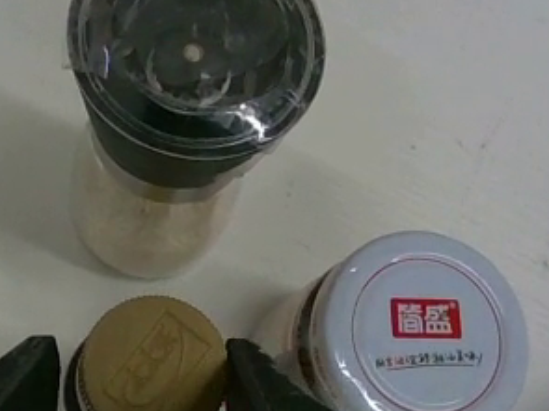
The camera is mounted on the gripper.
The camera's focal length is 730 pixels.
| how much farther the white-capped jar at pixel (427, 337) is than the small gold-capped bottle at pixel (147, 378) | 74 millimetres |
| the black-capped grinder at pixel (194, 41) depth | 174 millimetres |
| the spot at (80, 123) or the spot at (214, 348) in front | the spot at (214, 348) |
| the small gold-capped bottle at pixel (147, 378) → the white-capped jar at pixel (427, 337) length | 99 millimetres |
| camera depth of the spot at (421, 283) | 212 millimetres |
